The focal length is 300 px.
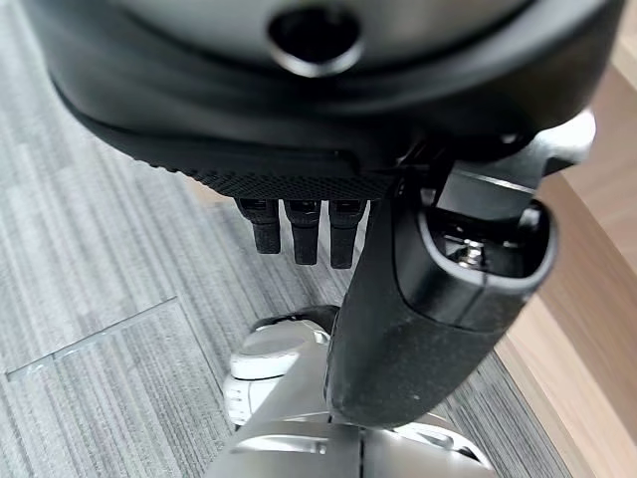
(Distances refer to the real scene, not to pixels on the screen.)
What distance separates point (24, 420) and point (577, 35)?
74.8 cm

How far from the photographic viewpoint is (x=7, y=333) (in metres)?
0.499

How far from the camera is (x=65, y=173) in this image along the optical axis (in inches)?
22.40

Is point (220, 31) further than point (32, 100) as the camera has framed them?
No

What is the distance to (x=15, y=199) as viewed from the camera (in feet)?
1.797

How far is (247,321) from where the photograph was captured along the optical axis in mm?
537

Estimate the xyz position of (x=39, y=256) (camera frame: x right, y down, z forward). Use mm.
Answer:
(-518, 11, 530)

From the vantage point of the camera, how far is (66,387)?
49.2cm

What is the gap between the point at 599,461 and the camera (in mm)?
464

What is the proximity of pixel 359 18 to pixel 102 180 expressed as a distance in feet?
2.295

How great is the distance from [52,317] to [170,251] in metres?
0.218

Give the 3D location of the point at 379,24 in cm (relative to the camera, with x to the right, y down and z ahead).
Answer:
(0.6, -3.0, 4.0)

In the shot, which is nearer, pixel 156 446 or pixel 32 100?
pixel 156 446

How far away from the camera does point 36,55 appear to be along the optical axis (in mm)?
619

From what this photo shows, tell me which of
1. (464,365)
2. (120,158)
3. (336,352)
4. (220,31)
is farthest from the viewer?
(120,158)

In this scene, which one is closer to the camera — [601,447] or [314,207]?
[314,207]

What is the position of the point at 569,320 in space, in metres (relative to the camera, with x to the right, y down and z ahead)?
(0.399, 0.118, 0.509)

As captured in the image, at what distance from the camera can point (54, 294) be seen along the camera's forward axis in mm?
521

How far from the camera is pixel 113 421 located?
485 millimetres

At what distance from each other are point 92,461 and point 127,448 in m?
0.057

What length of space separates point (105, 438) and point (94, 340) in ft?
0.517

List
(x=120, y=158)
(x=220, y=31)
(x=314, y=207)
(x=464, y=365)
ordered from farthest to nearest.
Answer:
(x=120, y=158) > (x=314, y=207) > (x=464, y=365) > (x=220, y=31)

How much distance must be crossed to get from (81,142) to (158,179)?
170mm
